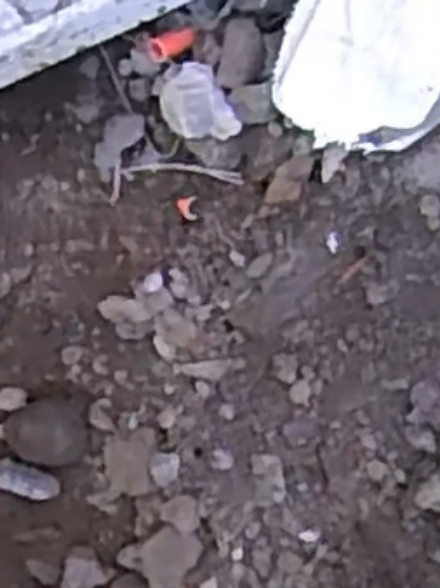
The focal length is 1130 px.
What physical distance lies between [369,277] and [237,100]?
169mm

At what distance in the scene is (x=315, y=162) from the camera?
87.7 cm

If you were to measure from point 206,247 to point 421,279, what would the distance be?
18.9 centimetres

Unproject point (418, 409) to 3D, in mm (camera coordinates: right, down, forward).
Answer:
(149, 86, 855)

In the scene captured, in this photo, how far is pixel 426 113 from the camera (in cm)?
80.6

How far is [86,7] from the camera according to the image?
2.420 ft

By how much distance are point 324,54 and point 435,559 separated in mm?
370

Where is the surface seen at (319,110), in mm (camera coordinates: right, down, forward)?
(73, -136, 824)

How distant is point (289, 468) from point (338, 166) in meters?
0.244

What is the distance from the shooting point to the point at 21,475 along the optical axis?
0.955 metres

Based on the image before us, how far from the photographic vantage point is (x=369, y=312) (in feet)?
2.855

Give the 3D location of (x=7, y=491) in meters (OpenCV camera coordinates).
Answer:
(-0.172, 0.159, 0.957)

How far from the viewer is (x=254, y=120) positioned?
85.7 cm

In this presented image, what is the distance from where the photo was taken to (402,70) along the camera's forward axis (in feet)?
2.605

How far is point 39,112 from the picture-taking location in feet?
2.904

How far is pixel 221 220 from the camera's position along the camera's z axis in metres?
0.928

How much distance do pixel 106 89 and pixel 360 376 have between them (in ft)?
0.988
